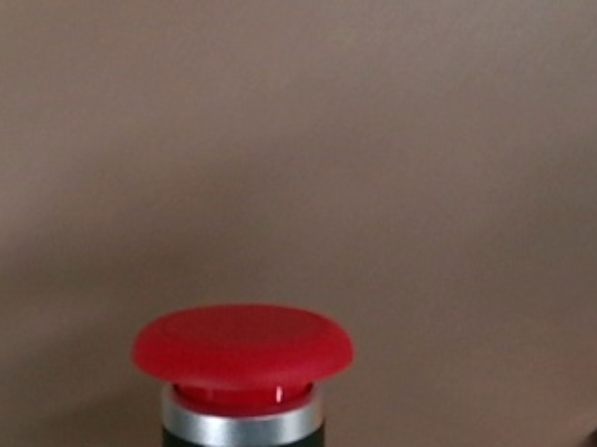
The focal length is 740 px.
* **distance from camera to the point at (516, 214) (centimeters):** 38.3
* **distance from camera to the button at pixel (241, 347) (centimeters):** 11.9
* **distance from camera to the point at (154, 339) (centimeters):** 12.2
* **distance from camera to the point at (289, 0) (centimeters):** 36.1
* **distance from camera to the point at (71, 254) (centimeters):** 37.2
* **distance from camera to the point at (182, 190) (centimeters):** 37.1
